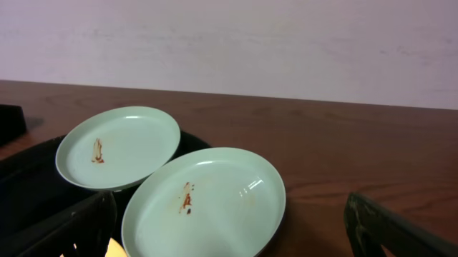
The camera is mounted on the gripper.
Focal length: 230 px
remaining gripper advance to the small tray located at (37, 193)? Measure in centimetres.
Still 17.8 cm.

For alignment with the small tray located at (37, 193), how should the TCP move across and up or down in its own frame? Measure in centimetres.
You'd move 26.4 cm to the left and 14.5 cm down.

